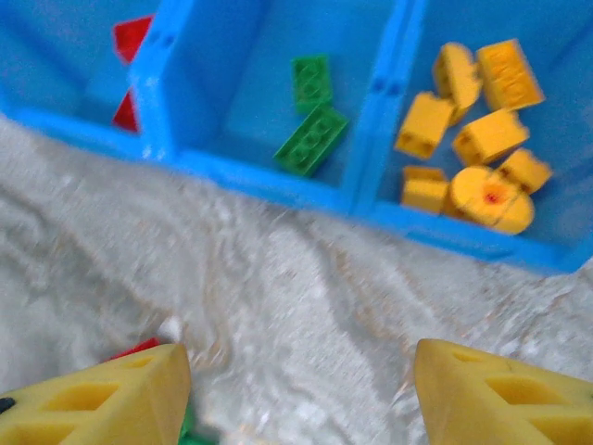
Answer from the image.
**Question:** If the green block at column 320, row 133 stays put and the square yellow brick at column 422, row 194 is nudged sideways toward it, is the square yellow brick at column 422, row 194 nudged right or left?
**Answer:** left

**Question:** Which way should I slide the picture under the crop box to centre the square yellow brick at column 422, row 194, right or left?
**Answer:** left

